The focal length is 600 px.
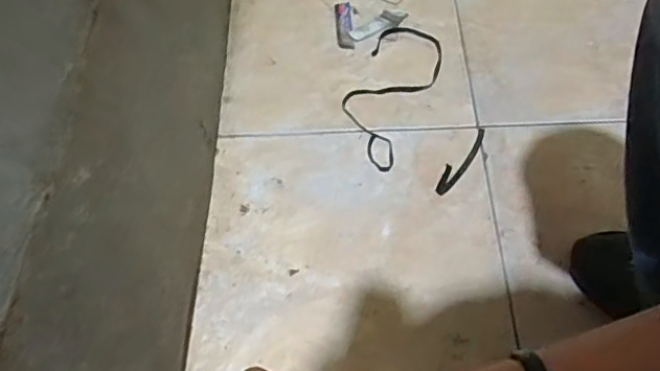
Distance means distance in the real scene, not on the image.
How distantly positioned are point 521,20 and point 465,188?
1.023 feet

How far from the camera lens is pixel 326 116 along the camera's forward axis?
80.2 cm

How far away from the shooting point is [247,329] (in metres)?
0.663

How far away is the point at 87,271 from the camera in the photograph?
0.399 meters

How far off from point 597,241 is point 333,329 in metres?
0.310

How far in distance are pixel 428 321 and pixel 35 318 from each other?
1.388ft

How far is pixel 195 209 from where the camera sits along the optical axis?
2.187 ft

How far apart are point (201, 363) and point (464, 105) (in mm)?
461

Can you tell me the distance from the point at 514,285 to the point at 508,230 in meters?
0.070

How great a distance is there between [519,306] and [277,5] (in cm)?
56.8

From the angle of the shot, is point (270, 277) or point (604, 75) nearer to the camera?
point (270, 277)

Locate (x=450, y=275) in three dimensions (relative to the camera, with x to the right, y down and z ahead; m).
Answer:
(0.139, 0.102, 0.683)

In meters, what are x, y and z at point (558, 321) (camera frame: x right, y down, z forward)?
(0.247, 0.146, 0.640)

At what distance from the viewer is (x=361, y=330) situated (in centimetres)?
65.6

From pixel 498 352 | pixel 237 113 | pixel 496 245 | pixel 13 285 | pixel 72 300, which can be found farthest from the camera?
pixel 237 113

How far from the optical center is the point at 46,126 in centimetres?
35.4

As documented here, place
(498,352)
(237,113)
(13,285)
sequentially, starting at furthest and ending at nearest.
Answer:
(237,113) → (498,352) → (13,285)

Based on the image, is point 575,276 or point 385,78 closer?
point 575,276

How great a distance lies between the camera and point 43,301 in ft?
1.146

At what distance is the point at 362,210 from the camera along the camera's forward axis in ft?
2.394

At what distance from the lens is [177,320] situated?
1.959 ft

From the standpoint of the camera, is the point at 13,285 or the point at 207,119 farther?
the point at 207,119

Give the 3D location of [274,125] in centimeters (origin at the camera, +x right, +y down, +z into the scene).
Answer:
(-7.2, -8.0, 79.7)
